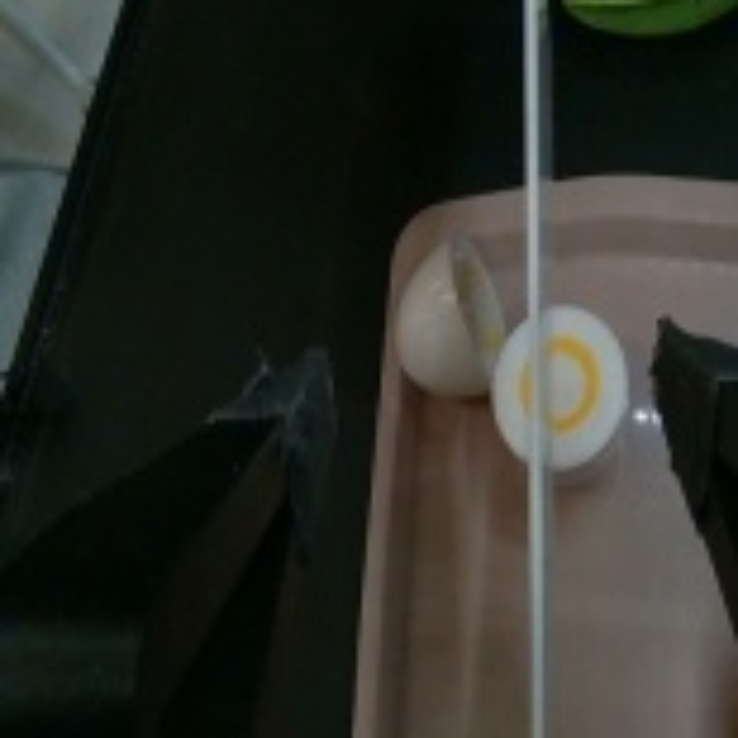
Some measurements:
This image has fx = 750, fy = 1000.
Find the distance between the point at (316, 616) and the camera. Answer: Roughly 23.8cm from the viewpoint.
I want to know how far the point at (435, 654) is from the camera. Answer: 22.3cm.
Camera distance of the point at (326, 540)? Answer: 24.3cm from the camera.
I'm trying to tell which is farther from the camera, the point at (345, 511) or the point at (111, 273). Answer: the point at (111, 273)
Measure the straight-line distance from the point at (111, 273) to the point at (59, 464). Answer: Looks like 5.5cm.
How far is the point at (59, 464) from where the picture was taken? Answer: Depth: 27.7cm.
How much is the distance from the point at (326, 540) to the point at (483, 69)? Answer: 14.1cm
